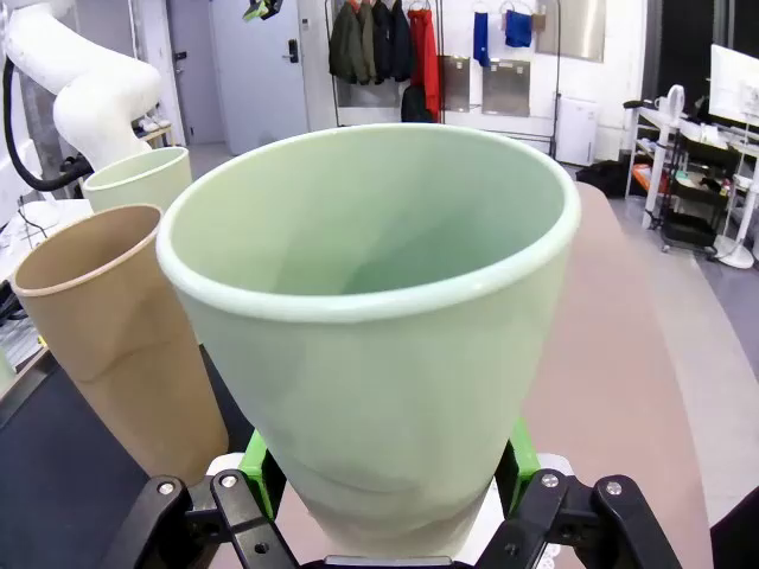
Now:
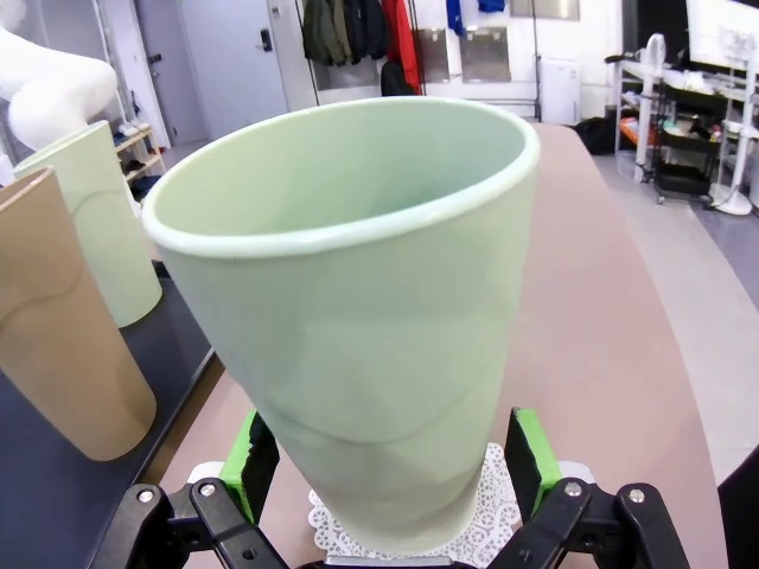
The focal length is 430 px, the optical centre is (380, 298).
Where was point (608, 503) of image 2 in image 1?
on the gripper
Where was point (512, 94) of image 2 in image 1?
[529, 129]
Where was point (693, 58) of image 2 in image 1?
[711, 112]
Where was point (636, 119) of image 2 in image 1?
[649, 166]
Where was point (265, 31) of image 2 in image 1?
[293, 41]
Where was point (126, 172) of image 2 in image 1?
hidden
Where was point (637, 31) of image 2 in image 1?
[658, 78]
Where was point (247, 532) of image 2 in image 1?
on the gripper
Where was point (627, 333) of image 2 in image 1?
[646, 400]
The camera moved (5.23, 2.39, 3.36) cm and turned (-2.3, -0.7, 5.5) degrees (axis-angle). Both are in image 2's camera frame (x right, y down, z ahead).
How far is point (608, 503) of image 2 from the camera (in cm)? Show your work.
Match in image 1: it moves with the camera, so can't triangulate
Depth ≈ 8.6 cm
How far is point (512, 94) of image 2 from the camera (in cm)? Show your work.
Match in image 1: (529, 129)
Lens distortion: too large to triangulate
Depth ≈ 337.2 cm
